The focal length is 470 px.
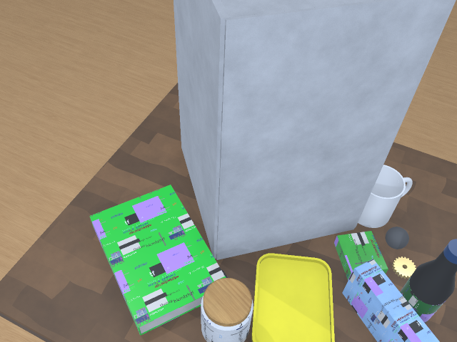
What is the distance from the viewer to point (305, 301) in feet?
2.73

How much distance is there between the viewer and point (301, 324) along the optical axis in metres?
0.81

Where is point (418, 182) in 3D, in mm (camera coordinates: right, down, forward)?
(411, 24, 1026)

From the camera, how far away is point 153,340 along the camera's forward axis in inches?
30.79

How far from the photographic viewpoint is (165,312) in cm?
77.8

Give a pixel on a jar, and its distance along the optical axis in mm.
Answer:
(226, 311), 705 mm

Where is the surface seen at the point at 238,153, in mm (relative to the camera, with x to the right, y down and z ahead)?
(15, -25, 667)

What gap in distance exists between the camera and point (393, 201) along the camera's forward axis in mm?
879

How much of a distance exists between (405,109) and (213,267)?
41.3 centimetres

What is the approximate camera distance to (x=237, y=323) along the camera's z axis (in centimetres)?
70.3

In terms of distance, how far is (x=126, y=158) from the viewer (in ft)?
3.40

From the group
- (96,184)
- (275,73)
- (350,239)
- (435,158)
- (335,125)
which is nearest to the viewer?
(275,73)

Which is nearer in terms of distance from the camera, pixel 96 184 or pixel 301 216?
pixel 301 216

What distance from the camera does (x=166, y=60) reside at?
2.69 metres

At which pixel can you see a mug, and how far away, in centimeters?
(384, 206), 88.9 centimeters

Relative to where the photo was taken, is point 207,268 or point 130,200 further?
point 130,200

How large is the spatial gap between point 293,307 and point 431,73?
229.9cm

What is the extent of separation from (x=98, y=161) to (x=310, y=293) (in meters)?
1.55

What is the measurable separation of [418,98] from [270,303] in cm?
207.1
